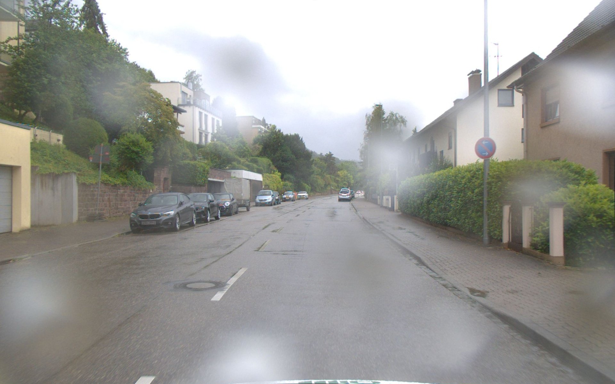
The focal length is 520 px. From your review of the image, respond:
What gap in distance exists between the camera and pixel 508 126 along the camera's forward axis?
39.0m

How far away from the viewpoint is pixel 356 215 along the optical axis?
29903 mm

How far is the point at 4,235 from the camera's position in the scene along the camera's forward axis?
18.2m

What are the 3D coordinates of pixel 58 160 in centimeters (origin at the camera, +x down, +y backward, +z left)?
(-134, -2509, 1231)

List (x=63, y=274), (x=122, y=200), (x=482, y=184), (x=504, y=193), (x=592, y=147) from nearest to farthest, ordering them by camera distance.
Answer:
(x=63, y=274), (x=504, y=193), (x=482, y=184), (x=592, y=147), (x=122, y=200)

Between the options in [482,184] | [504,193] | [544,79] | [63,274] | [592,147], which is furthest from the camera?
[544,79]

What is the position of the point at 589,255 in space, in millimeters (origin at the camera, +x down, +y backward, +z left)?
(1335, -10888, -5841)

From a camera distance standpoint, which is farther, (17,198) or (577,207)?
(17,198)

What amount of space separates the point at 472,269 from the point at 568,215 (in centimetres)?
274

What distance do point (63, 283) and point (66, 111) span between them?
25.0m

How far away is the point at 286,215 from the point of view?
29047mm

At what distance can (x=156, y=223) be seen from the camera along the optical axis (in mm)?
19652

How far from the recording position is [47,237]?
1852 centimetres

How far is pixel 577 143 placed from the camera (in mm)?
19012

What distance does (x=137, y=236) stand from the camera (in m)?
19.6

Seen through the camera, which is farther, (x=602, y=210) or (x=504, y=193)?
(x=504, y=193)

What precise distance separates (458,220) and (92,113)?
90.7 ft

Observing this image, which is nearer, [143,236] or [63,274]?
[63,274]

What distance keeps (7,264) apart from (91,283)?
4.90 m

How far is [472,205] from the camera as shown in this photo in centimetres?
1591

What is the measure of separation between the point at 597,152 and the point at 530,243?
768 cm

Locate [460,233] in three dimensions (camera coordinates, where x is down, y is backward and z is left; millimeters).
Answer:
(1370, -16564, -4732)

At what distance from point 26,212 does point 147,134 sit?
1666 centimetres
